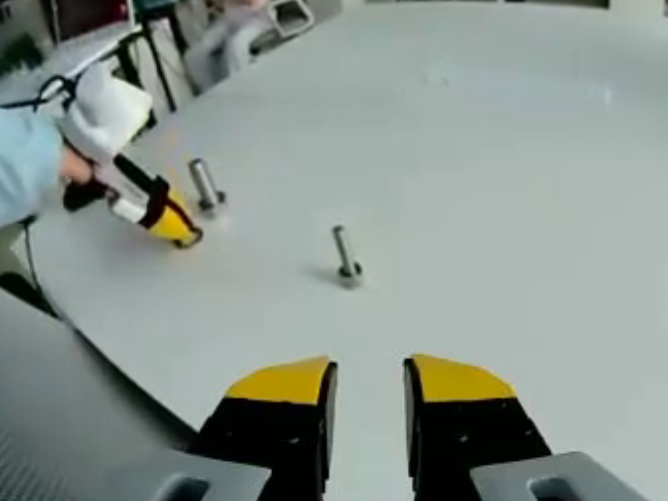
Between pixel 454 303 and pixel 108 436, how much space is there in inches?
11.01

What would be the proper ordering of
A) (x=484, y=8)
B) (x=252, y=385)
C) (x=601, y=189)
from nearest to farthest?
1. (x=252, y=385)
2. (x=601, y=189)
3. (x=484, y=8)

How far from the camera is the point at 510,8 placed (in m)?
0.871

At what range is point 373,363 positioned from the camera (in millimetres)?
294

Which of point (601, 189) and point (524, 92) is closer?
point (601, 189)

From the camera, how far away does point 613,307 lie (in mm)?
269

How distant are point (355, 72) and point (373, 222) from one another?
420 millimetres

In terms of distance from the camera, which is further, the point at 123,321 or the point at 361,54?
the point at 361,54

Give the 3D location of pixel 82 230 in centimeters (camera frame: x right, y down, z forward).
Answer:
(-34.9, -1.3, 50.6)

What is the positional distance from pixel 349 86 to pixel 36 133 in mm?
501

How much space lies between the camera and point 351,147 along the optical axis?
0.514m

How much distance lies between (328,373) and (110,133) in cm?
31.8

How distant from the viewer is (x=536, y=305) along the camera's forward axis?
29.2cm

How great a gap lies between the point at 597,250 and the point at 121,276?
1.549 ft

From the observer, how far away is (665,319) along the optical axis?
0.244m

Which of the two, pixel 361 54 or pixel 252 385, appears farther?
pixel 361 54

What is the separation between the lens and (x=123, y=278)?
1.375 ft

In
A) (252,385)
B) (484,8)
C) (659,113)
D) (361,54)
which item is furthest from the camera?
(484,8)

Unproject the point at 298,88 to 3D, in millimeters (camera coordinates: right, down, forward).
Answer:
(-65, -287, 702)

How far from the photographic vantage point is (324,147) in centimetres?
52.8

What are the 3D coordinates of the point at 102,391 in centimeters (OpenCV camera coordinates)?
(-20.0, 13.1, 31.1)

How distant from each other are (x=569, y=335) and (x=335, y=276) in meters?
0.198

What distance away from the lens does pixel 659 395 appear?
0.685 feet
